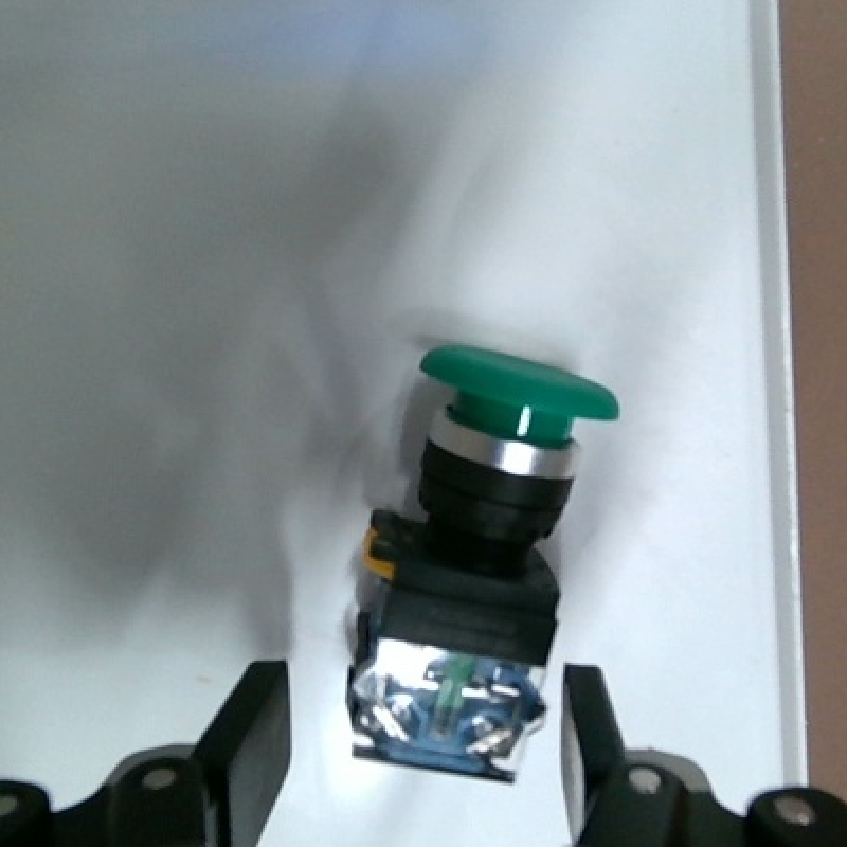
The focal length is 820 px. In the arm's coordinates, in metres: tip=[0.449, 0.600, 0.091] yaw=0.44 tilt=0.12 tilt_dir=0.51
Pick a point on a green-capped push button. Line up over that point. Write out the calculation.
Green-capped push button: pixel (509, 397)
Where the gripper would land: (430, 710)
Offset right in the picture ≈ 0.014 m
Offset up in the picture ≈ 0.063 m
Picture right, in the arm's axes = (cos(yaw), sin(yaw)) = (cos(0.44), sin(0.44)) = (0.905, 0.426)
Picture up, in the arm's axes = (-sin(yaw), cos(yaw)) = (-0.426, 0.905)
Move = offset right × picture right + offset up × picture up = 0.014 × (0.905, 0.426) + 0.063 × (-0.426, 0.905) = (-0.014, 0.063) m
New position = tip + move = (0.449, 0.600) + (-0.014, 0.063) = (0.435, 0.663) m
Distance to move = √((-0.014)² + 0.063²) = 0.065 m
Lined up to begin with (within 0.02 m)? 0.065 ≥ 0.02, so no
